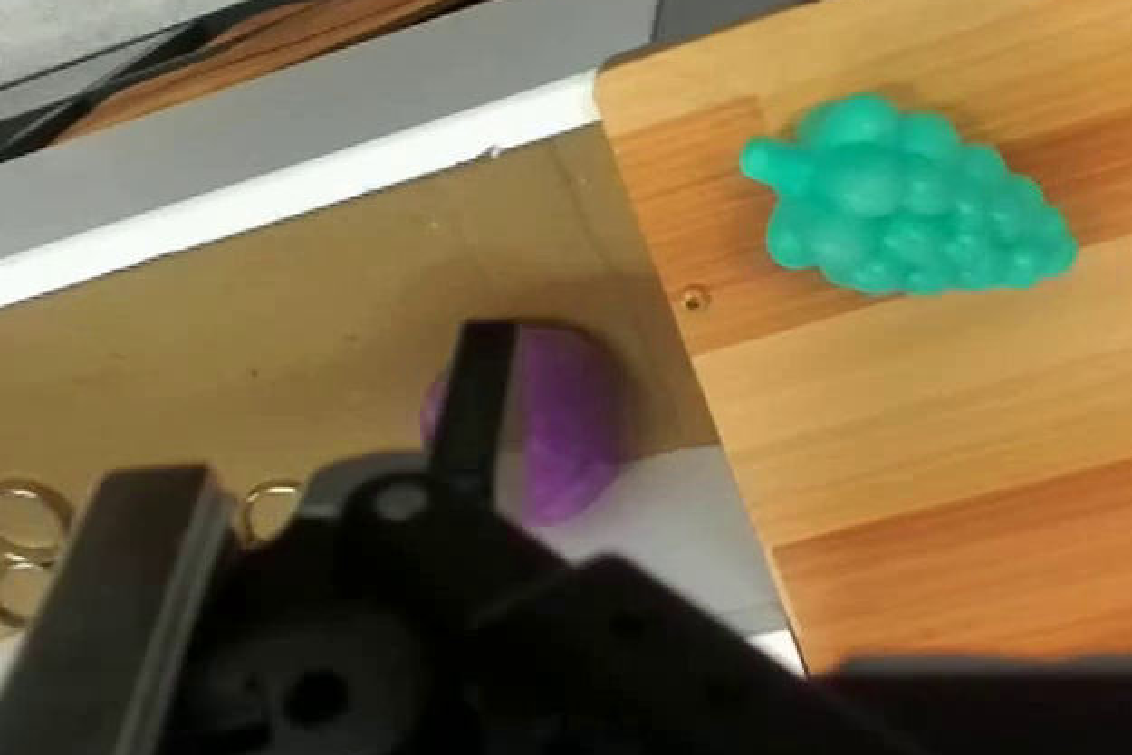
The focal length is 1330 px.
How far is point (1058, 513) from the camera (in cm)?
34.4
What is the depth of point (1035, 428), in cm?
33.5
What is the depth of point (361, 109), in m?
0.381
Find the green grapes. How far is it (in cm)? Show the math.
Position in the image: (915, 198)
Edge pixels: (774, 194), (1045, 194)
Apparent size = 1045 - 774 = 271 px
Real size ≈ 6.0 cm
Depth = focal length · real size / apparent size = 1330 · 6.0 / 271 = 29.4 cm
